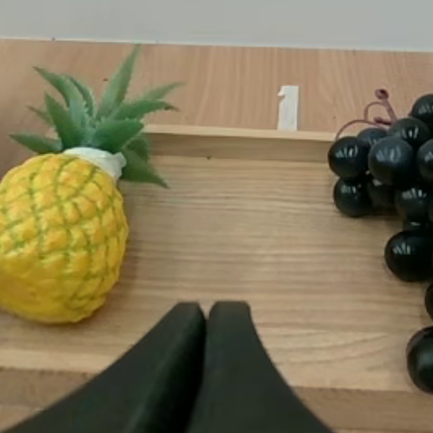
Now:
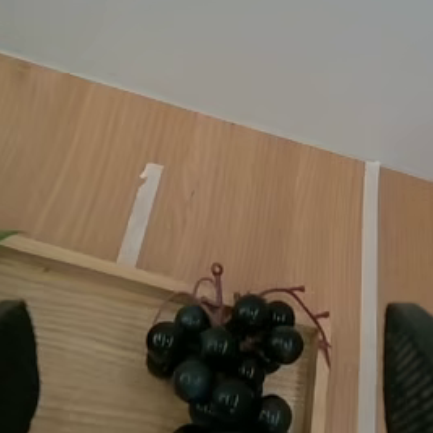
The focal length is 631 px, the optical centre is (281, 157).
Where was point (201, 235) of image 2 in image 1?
[355, 124]
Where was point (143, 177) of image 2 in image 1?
[281, 95]
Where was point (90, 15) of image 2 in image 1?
out of view
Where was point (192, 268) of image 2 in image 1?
hidden
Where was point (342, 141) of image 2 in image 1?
out of view
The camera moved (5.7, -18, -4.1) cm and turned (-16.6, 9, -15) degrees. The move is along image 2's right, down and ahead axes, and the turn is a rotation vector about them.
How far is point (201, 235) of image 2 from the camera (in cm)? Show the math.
In image 1: (355, 124)
Lens distortion: small
With the camera's turn undone = (355, 124) rotated by (16.6, -9, 15) degrees = (288, -56)
Parallax in y = -56 - 235 = -291 px
Pixels from centre = -56 - 157 = -213 px
Depth = (focal length * move down - pixels from centre * move ahead) / parallax = (631 * (-18) - (-213) * (-4.1)) / (-291) = (-11358 - 873.3) / (-291) = -12231.3 / (-291) = 42.0 cm
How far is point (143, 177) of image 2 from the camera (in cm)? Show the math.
In image 1: (281, 95)
Lens distortion: small
With the camera's turn undone = (281, 95) rotated by (16.6, -9, 15) degrees = (221, -112)
Parallax in y = -112 - 177 = -289 px
Pixels from centre = -112 - 157 = -269 px
Depth = (focal length * move down - pixels from centre * move ahead) / parallax = (631 * (-18) - (-269) * (-4.1)) / (-289) = (-11358 - 1102.9) / (-289) = -12460.9 / (-289) = 43.1 cm
